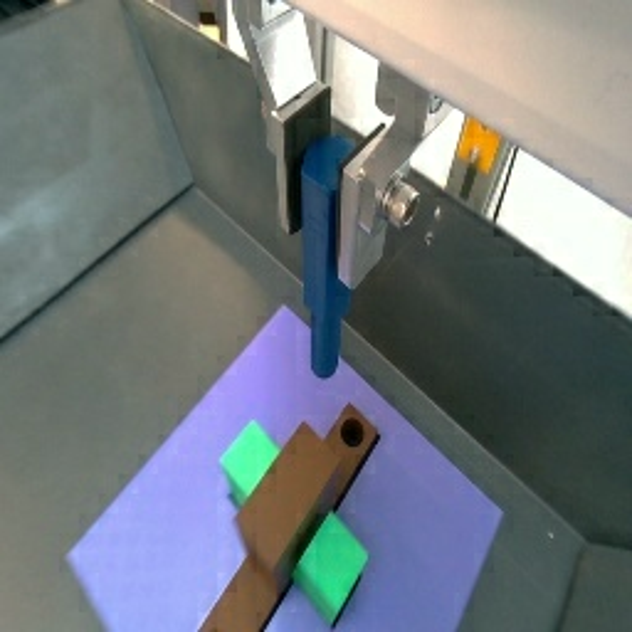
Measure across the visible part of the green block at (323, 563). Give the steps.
Real span: about 3.2 cm
Edges: (304, 553), (355, 582)
Span in pixels = sqrt((355 - 304)^2 + (582 - 553)^2) = 59 px
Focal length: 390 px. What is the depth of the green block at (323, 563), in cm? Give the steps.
Distance = focal length * real span / span in pixels = 390 * 3.2 / 59 = 21.2 cm
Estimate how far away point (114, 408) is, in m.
0.383
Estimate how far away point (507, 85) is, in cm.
6.2
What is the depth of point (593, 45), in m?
0.053
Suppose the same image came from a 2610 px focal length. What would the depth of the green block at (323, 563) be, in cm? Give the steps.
Distance = focal length * real span / span in pixels = 2610 * 3.2 / 59 = 141.6 cm
